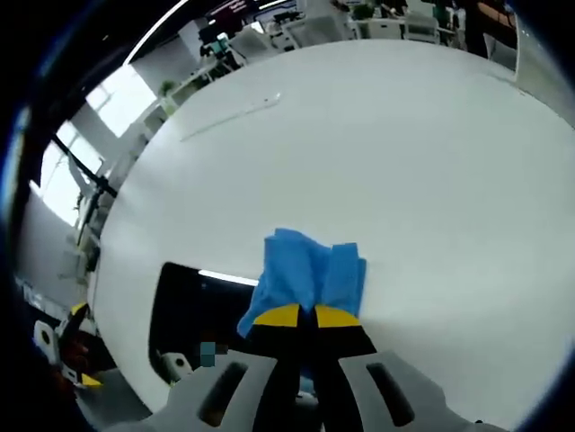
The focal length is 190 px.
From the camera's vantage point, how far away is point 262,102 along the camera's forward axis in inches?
13.13

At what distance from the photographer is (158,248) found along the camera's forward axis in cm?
23.0

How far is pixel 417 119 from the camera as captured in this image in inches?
7.39

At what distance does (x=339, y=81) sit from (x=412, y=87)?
0.143 meters

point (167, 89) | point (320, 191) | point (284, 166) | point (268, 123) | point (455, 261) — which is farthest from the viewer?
point (167, 89)

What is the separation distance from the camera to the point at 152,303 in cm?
18.8

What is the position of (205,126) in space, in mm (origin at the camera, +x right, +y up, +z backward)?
(-225, 229, -382)

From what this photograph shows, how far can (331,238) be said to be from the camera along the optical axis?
0.156m

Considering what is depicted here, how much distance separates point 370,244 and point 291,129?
0.636 feet

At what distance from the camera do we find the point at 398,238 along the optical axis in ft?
0.448

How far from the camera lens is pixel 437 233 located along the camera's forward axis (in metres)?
0.125

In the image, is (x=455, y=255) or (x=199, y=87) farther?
(x=199, y=87)

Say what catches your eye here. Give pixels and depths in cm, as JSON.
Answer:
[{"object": "blue cloth", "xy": [310, 270], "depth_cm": 11.8}]

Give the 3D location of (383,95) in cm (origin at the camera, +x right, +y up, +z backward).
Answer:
(13.6, 19.8, -23.1)

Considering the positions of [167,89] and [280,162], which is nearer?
[280,162]

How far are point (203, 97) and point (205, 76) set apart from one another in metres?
3.929

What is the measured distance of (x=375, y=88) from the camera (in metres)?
0.246

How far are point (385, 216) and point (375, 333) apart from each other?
0.310 feet
